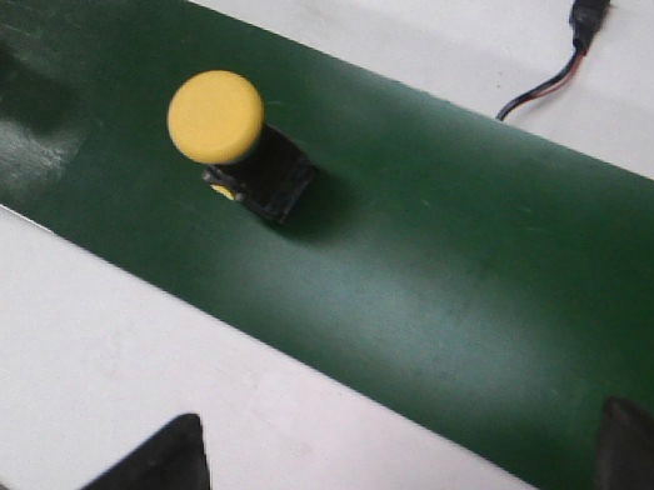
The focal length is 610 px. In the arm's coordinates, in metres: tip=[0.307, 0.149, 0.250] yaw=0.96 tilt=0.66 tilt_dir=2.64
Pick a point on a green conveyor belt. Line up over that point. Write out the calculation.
Green conveyor belt: pixel (477, 274)
Going straight down, the gripper lands at: (447, 466)
Error right in the image ≈ 0.019 m
Error up in the image ≈ 0.086 m
Image right, in the arm's axes = (cos(yaw), sin(yaw)) = (cos(0.96), sin(0.96)) = (0.574, 0.819)
Image up, in the arm's axes = (-sin(yaw), cos(yaw)) = (-0.819, 0.574)
Move = error right × image right + error up × image up = 0.019 × (0.574, 0.819) + 0.086 × (-0.819, 0.574) = (-0.060, 0.065) m
Target = tip + move = (0.307, 0.149) + (-0.060, 0.065) = (0.247, 0.214) m
Distance to move = √((-0.060)² + 0.065²) = 0.088 m
Lined up to begin with (within 0.02 m)? 0.088 ≥ 0.02, so no
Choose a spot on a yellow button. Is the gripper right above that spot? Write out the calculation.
Yellow button: pixel (215, 115)
Going straight down, the gripper lands at: (447, 466)
Error right in the image ≈ -0.081 m
Error up in the image ≈ 0.131 m
Image right, in the arm's axes = (cos(yaw), sin(yaw)) = (cos(0.96), sin(0.96)) = (0.574, 0.819)
Image up, in the arm's axes = (-sin(yaw), cos(yaw)) = (-0.819, 0.574)
Move = error right × image right + error up × image up = -0.081 × (0.574, 0.819) + 0.131 × (-0.819, 0.574) = (-0.154, 0.009) m
Target = tip + move = (0.307, 0.149) + (-0.154, 0.009) = (0.153, 0.158) m
Distance to move = √((-0.154)² + 0.009²) = 0.154 m
Lined up (within 0.02 m)? 0.154 ≥ 0.02, so no
